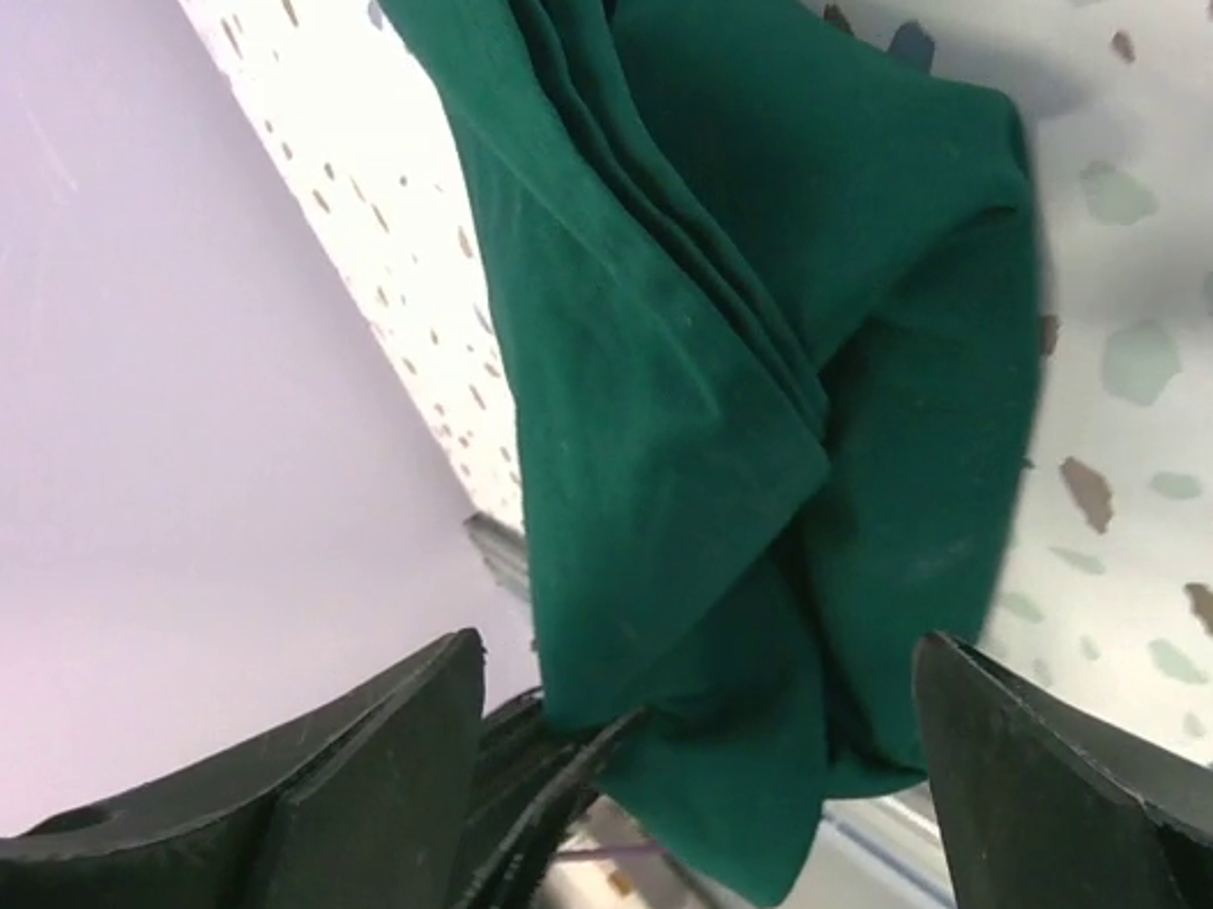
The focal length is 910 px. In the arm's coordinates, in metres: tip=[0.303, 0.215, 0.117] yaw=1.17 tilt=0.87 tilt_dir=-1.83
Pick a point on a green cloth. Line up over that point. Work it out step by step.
Green cloth: pixel (758, 233)
Where the gripper would land: (1090, 341)
Gap right in the image ≈ -0.045 m
Gap up in the image ≈ 0.027 m
Image right, in the arm's axes = (cos(yaw), sin(yaw)) = (cos(1.17), sin(1.17)) = (0.390, 0.921)
Image up, in the arm's axes = (-sin(yaw), cos(yaw)) = (-0.921, 0.390)
Move = gap right · image right + gap up · image up = -0.045 · (0.390, 0.921) + 0.027 · (-0.921, 0.390) = (-0.042, -0.031) m
New position = tip + move = (0.303, 0.215) + (-0.042, -0.031) = (0.261, 0.184) m
Length of the move = √((-0.042)² + (-0.031)²) = 0.052 m
Lined up before the move (within 0.02 m)? 0.052 ≥ 0.02, so no
